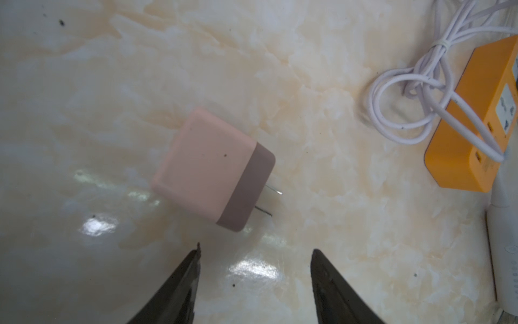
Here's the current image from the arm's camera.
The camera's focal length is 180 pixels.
how far forward along the gripper's pointing direction is the pink charger adapter relative to the finger tips
=> 0.5 centimetres
Alignment to the pink charger adapter, two components please: lateral and vertical.
(1) left by 1.8 centimetres; down by 4.8 centimetres (2) left by 1.8 centimetres; up by 4.8 centimetres
=> (2)
